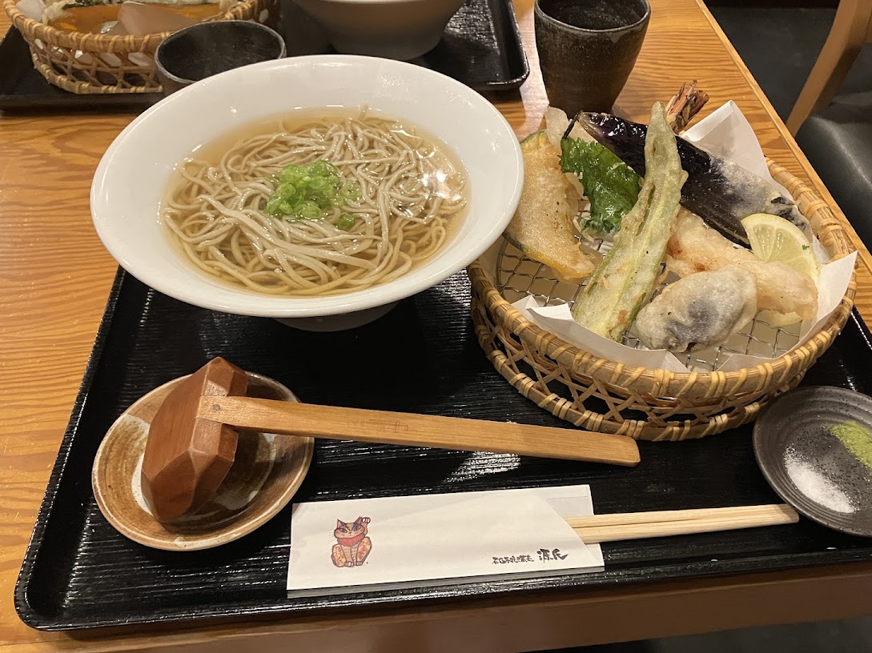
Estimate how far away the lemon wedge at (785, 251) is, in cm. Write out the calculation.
Edge pixels: (769, 214), (788, 326)
Real size ≈ 6.1 cm
Size in the image = √((788 − 769)² + (326 − 214)²) = 114 px
Focal length ≈ 770 px
Depth = focal length × real size / size in the image = 770 × 6.1 / 114 = 41.2 cm
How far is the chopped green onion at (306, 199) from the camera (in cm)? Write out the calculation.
Edge pixels: (274, 185), (358, 199)
Real size ≈ 4.8 cm
Size in the image = √((358 − 274)² + (199 − 185)²) = 85 px
Depth = focal length × real size / size in the image = 770 × 4.8 / 85 = 43.5 cm
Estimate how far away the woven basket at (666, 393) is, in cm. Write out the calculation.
Edge pixels: (481, 350), (851, 240)
Real size ≈ 18.8 cm
Size in the image = √((851 − 481)² + (350 − 240)²) = 386 px
Depth = focal length × real size / size in the image = 770 × 18.8 / 386 = 37.5 cm
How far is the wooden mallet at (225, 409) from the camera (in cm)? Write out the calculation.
Edge pixels: (145, 503), (636, 443)
Real size ≈ 21.7 cm
Size in the image = √((636 − 145)² + (503 − 443)²) = 495 px
Depth = focal length × real size / size in the image = 770 × 21.7 / 495 = 33.8 cm
